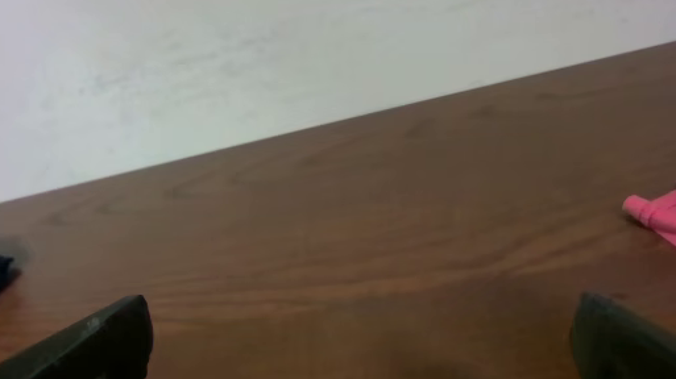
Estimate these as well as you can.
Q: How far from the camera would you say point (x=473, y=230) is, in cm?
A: 35.2 centimeters
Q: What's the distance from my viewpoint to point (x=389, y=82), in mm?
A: 576 millimeters
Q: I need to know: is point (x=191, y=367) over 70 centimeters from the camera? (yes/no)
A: no
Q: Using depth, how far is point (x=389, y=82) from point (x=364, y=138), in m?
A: 0.092 meters
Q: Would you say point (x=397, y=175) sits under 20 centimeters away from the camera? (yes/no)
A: no
